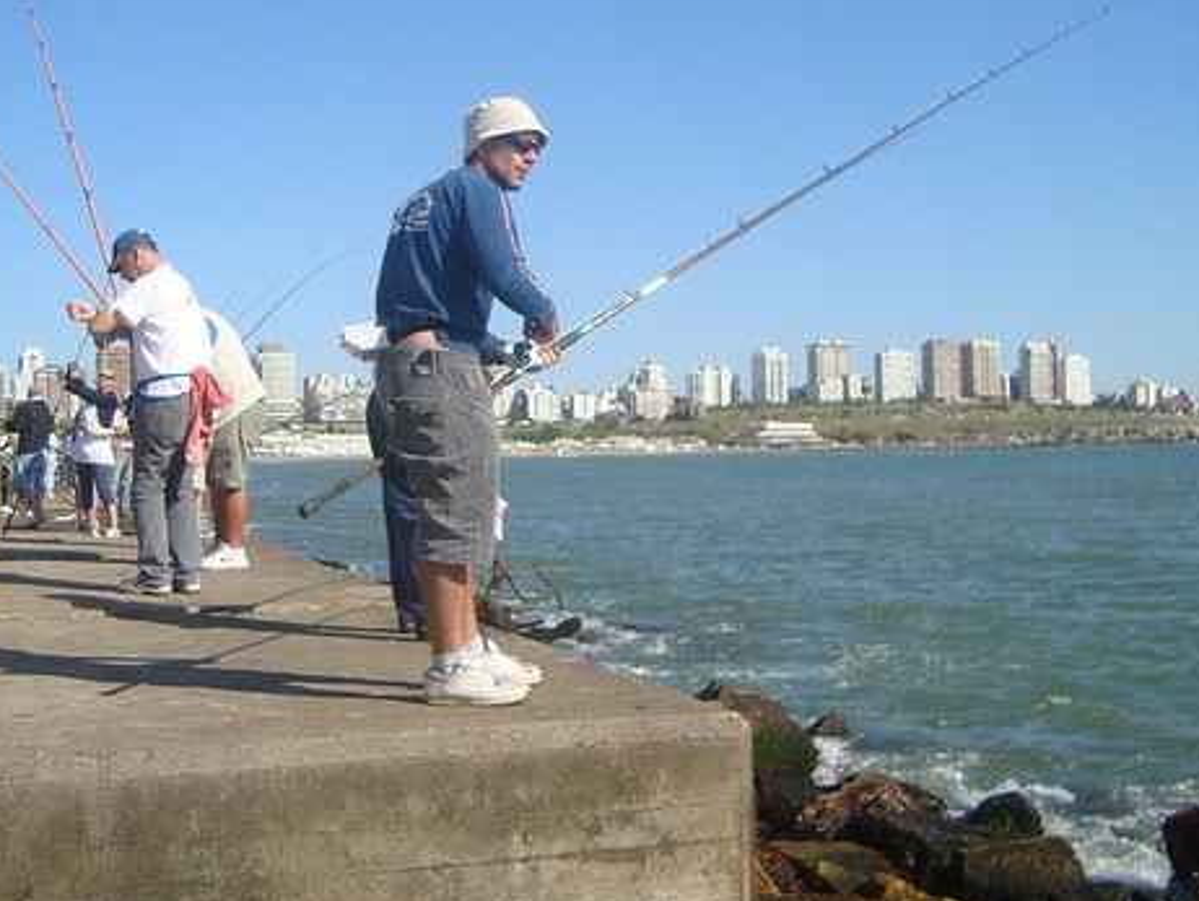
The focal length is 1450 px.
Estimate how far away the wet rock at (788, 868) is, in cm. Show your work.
Edges: (755, 865), (822, 882)
Actual span ≈ 29.0 cm
Span in the image = √((822 - 755)² + (882 - 865)²) = 69 px
Distance from the camera = focal length × actual span / span in the image = 1450 × 29.0 / 69 = 609.4 cm
